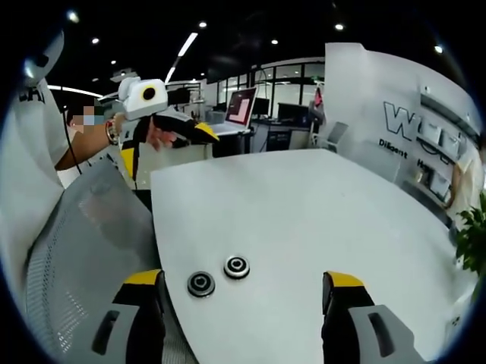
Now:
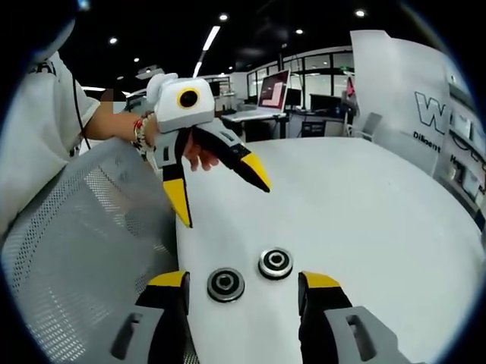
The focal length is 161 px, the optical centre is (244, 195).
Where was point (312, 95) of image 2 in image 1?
[280, 104]
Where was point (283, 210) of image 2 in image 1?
[243, 224]
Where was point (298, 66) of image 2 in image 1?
[269, 74]
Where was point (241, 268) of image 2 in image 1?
[211, 271]
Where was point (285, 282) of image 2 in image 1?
[245, 281]
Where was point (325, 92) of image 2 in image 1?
[293, 101]
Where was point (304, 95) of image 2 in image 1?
[273, 104]
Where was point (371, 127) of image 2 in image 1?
[337, 135]
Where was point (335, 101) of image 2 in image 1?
[302, 111]
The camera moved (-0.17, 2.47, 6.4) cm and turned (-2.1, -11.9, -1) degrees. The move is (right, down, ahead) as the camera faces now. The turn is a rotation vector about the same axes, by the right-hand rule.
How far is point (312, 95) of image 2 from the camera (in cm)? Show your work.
Same point in image 1: (280, 104)
Lens distortion: too large to triangulate
Estimated depth ≈ 273.2 cm
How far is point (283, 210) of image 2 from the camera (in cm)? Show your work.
Same point in image 1: (243, 224)
Lens distortion: small
With the camera's turn undone = (243, 224) rotated by (2.1, 11.9, 1) degrees = (276, 219)
Shift in y = 219 - 210 = 9 px, too small to triangulate
Estimated depth ≈ 28.6 cm
